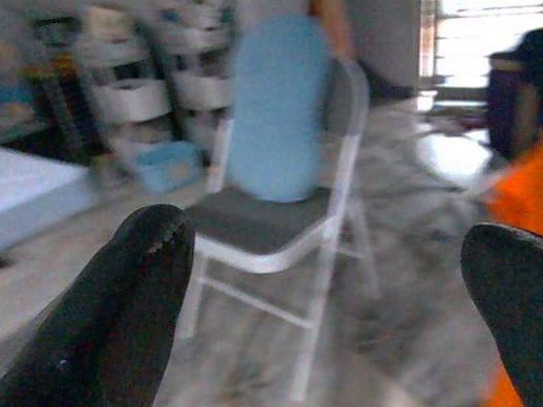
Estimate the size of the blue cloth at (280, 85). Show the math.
True size ≈ 40.2 cm
Edges: (269, 200), (287, 16)
Apparent size = √((287 - 269)² + (200 - 16)²) = 185 px
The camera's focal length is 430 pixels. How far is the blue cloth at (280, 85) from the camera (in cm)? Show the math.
Distance from the camera = focal length × true size / apparent size = 430 × 40.2 / 185 = 93.4 cm
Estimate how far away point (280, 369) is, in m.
1.069
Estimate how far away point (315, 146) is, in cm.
93.8
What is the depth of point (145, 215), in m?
0.085
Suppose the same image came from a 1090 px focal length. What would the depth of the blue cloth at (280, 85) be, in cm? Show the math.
Distance from the camera = focal length × true size / apparent size = 1090 × 40.2 / 185 = 236.9 cm
